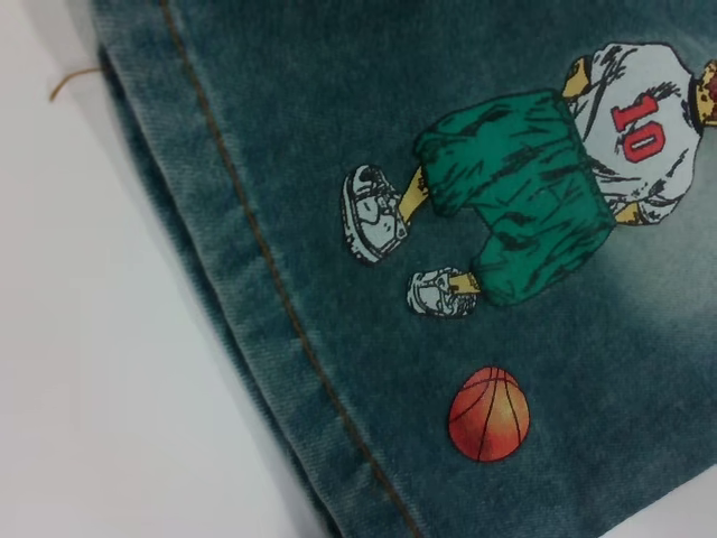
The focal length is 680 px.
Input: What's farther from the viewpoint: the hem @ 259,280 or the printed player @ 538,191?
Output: The printed player is the farther one.
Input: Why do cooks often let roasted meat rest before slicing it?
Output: Resting helps the meat keep more of its juices when it is cut.
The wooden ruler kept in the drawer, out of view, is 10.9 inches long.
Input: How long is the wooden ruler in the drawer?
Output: The wooden ruler is 10.9 inches long.
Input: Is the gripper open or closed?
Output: No part of the gripper can be seen in the photo, so I can't tell.
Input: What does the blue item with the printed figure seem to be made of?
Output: It seems to be made of denim.
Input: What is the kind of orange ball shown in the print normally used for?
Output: It is normally used for playing basketball.
